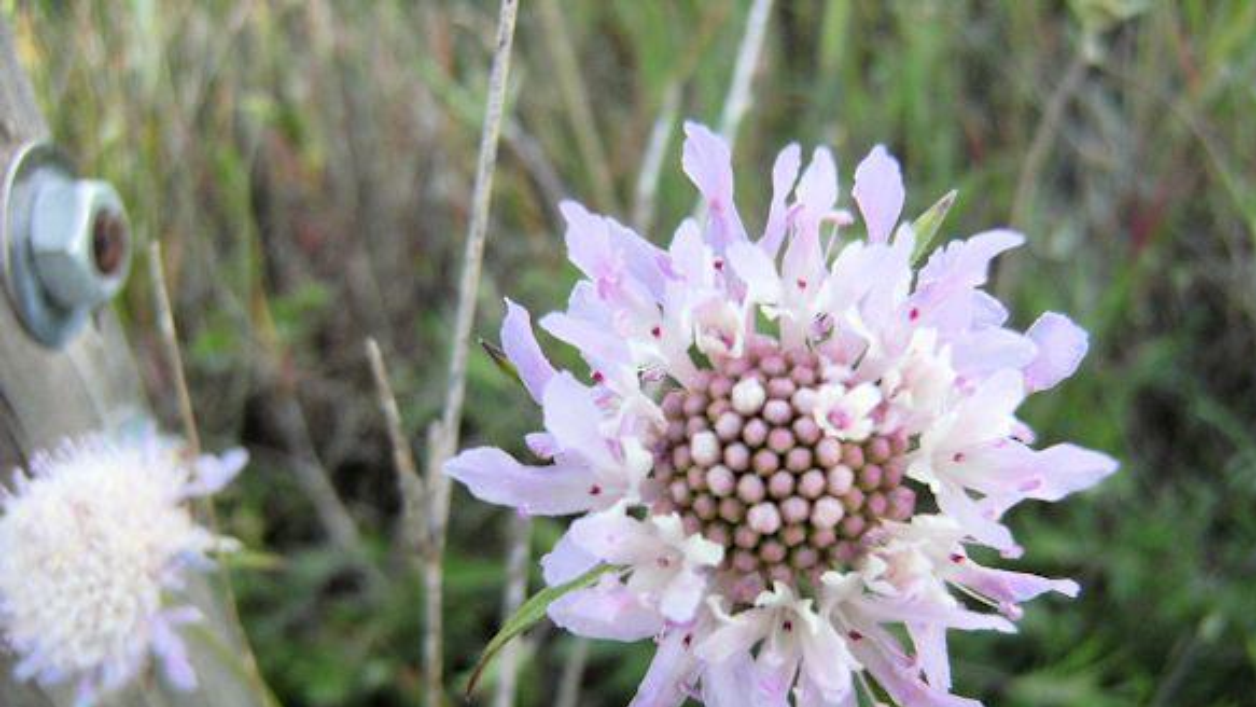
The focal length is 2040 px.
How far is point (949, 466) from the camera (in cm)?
12.9
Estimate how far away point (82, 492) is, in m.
0.146
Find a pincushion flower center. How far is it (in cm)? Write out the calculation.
Location: (778, 466)
Edges: (662, 404), (903, 520)
Apparent size = sqrt((903 - 662)**2 + (520 - 404)**2) = 267 px
Actual size ~ 1.7 cm
Depth = focal length * actual size / apparent size = 2040 * 1.7 / 267 = 13.0 cm
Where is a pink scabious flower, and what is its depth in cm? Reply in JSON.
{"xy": [789, 462], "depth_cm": 12.8}
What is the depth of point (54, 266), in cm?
14.0
